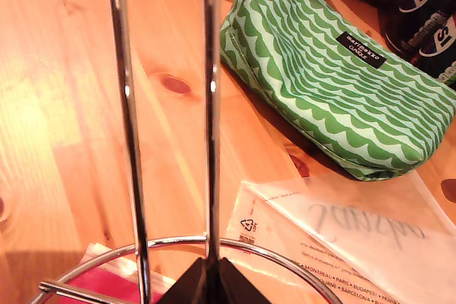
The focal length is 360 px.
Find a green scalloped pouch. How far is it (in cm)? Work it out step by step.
Position in the image: (329, 88)
Edges: (229, 13), (433, 153)
Apparent size = sqrt((433 - 229)^2 + (153 - 13)^2) = 247 px
Actual size: about 21.1 cm
Depth = focal length * actual size / apparent size = 360 * 21.1 / 247 = 30.8 cm
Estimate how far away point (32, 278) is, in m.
0.23
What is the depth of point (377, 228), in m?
0.30
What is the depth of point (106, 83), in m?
0.31
